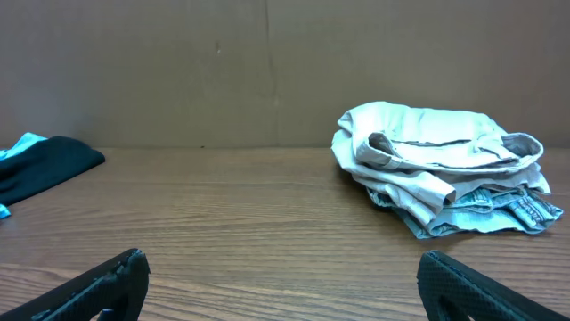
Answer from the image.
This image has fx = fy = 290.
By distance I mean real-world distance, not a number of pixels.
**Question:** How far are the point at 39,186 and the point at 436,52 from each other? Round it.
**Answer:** 77 centimeters

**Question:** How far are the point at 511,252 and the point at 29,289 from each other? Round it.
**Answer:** 56 centimeters

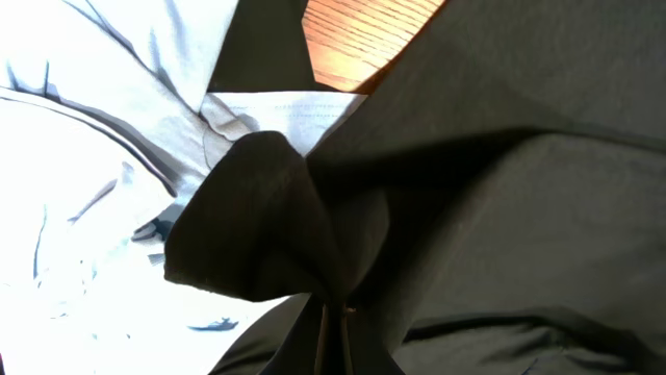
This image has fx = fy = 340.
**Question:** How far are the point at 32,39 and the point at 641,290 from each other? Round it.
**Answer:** 51 centimeters

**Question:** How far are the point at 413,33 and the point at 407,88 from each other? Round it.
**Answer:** 4 centimeters

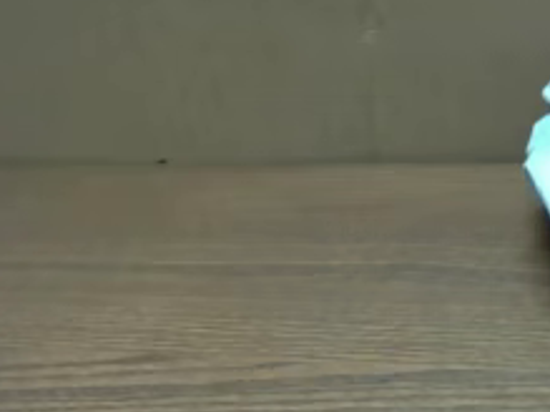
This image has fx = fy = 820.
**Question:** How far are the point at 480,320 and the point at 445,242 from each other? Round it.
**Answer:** 9 centimeters

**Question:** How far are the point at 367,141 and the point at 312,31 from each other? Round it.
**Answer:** 10 centimeters

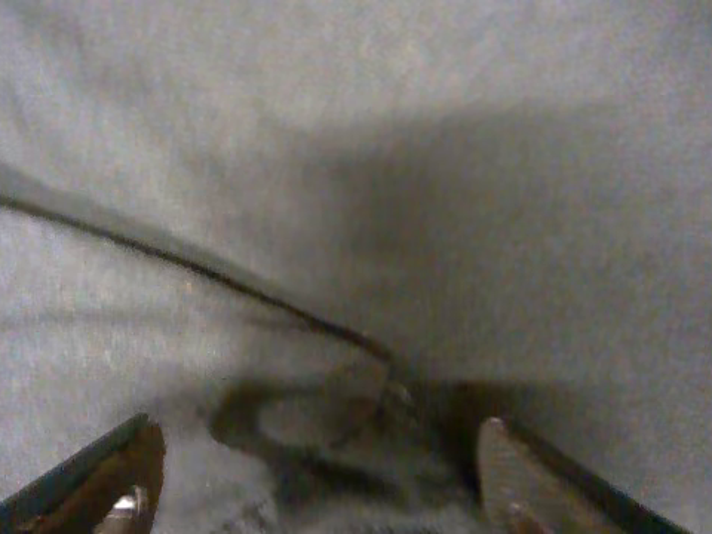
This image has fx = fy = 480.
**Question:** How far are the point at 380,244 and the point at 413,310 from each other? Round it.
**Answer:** 2 centimeters

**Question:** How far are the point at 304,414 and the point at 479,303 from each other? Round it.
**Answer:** 5 centimeters

